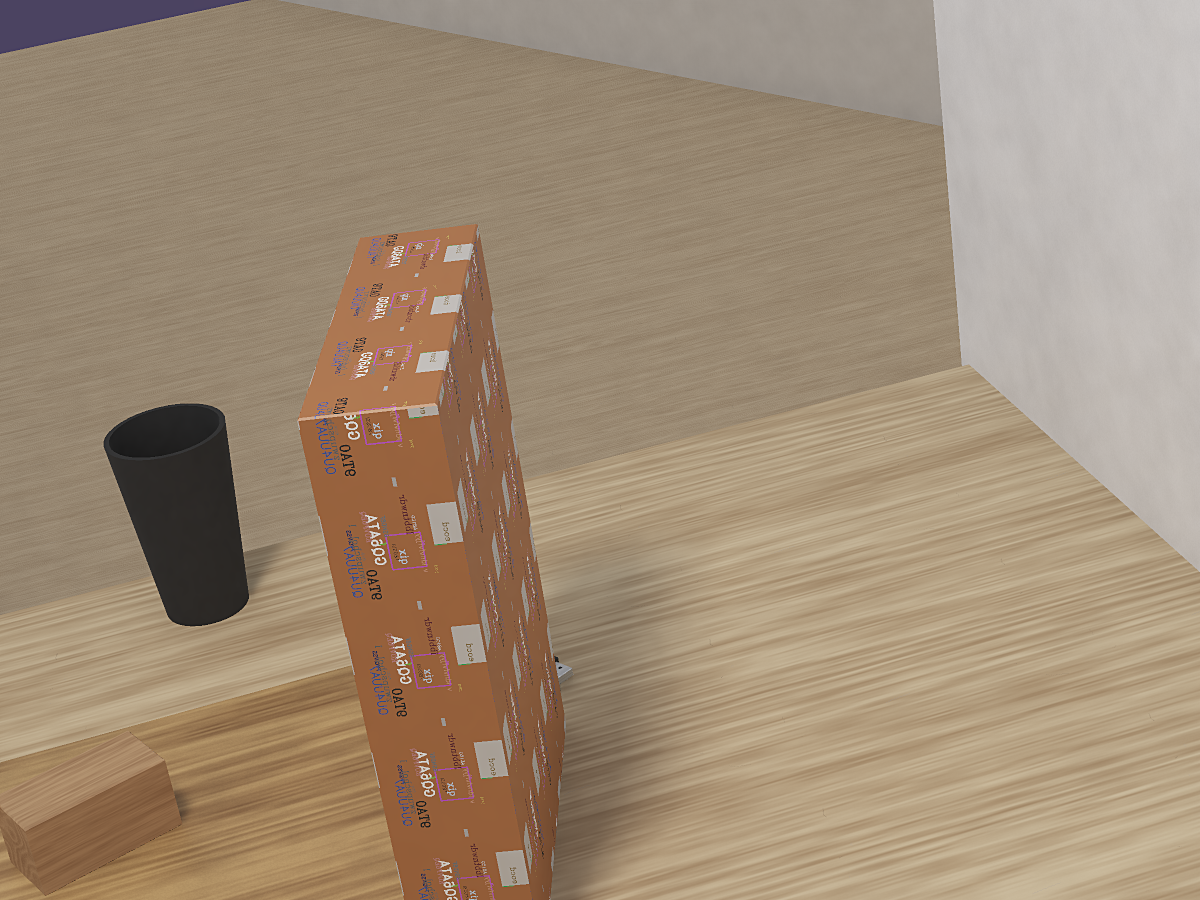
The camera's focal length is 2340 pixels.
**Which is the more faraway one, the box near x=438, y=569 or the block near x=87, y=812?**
Comparing how far the box near x=438, y=569 and the block near x=87, y=812 are from the camera, the farther is the block.

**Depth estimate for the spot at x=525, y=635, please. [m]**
The camera depth at the spot at x=525, y=635 is 1.057 metres.

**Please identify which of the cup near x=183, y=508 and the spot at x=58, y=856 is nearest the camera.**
Between the cup near x=183, y=508 and the spot at x=58, y=856, the lens is nearest to the spot at x=58, y=856.

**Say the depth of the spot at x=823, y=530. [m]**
From the lens, the spot at x=823, y=530 is about 1.307 metres away.

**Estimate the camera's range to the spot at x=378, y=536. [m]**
The picture puts the spot at x=378, y=536 at a depth of 0.913 metres.

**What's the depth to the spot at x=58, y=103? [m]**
The distance between the lens and the spot at x=58, y=103 is 4.935 metres.

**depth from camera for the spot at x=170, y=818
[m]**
The depth of the spot at x=170, y=818 is 1.132 metres.

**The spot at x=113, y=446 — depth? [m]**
Seen from the camera, the spot at x=113, y=446 lies at a depth of 1.286 metres.

